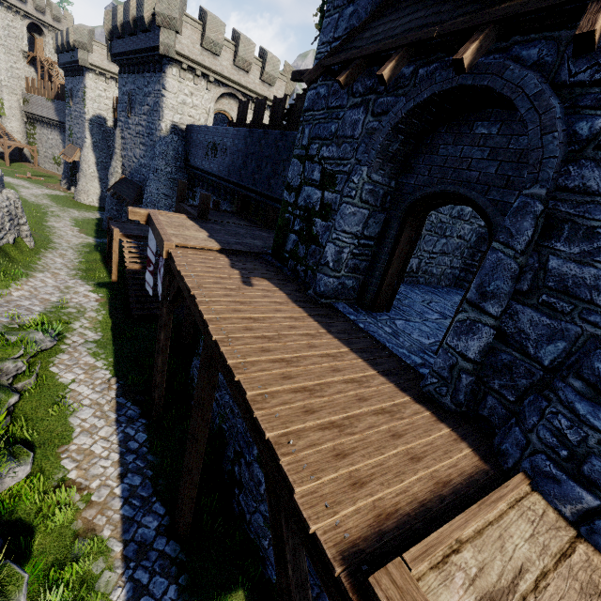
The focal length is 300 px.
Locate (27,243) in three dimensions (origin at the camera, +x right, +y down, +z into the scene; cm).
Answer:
(-1733, -361, 1909)

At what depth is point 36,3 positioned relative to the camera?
43312 mm

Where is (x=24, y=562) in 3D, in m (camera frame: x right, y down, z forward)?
(-5.53, 5.25, 6.03)

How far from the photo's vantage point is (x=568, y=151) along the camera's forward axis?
132 inches

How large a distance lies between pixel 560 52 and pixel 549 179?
4.79 feet

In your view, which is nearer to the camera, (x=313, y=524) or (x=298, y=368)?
(x=313, y=524)

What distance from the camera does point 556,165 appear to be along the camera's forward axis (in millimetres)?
3406

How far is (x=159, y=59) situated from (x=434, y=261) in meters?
22.3

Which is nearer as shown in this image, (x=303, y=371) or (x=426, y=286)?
(x=303, y=371)

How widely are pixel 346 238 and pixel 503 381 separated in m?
3.77

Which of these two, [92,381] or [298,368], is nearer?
[298,368]

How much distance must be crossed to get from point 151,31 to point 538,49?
2518cm

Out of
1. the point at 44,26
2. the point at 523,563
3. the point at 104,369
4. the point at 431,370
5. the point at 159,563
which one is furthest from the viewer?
the point at 44,26

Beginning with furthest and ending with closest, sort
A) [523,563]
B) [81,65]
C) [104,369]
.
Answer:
[81,65], [104,369], [523,563]

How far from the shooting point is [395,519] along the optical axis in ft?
8.37

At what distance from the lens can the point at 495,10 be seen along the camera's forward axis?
3.35 meters

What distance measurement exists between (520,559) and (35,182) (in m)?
54.4

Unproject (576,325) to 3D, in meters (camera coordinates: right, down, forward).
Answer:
(3.02, 0.27, 3.29)

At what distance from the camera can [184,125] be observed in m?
21.9

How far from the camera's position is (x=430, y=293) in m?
10.2

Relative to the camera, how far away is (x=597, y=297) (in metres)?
3.15

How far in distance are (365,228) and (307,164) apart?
2.60m

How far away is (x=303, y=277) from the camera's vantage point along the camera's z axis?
7.75 metres
